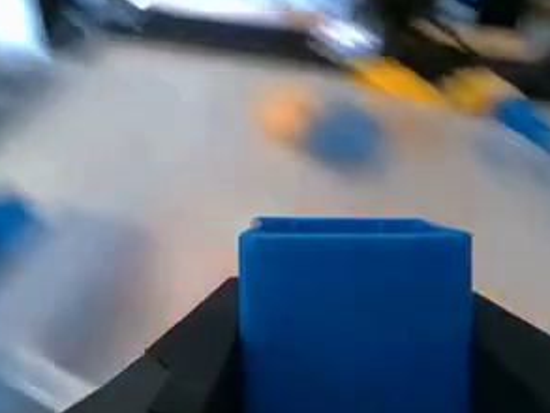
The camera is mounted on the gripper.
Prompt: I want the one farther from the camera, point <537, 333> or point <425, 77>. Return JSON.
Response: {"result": "point <425, 77>"}

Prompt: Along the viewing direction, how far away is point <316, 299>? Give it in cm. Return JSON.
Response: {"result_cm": 8.2}

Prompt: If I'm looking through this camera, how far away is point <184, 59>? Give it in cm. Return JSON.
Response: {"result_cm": 72.8}

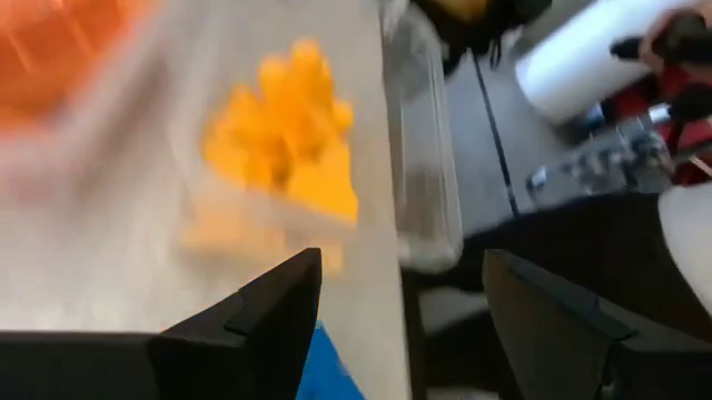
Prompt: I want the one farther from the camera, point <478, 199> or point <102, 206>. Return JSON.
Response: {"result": "point <478, 199>"}

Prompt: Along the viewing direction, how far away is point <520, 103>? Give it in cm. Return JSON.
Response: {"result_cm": 257.0}

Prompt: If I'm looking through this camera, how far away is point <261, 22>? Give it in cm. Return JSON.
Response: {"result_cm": 45.3}

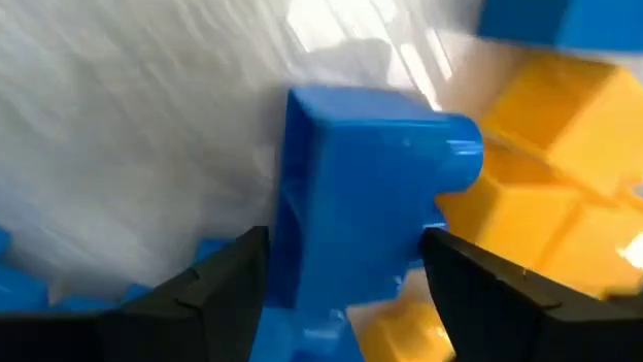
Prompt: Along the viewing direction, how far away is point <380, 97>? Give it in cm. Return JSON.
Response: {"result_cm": 10.5}

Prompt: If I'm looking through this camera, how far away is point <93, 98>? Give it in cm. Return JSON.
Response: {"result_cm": 9.5}

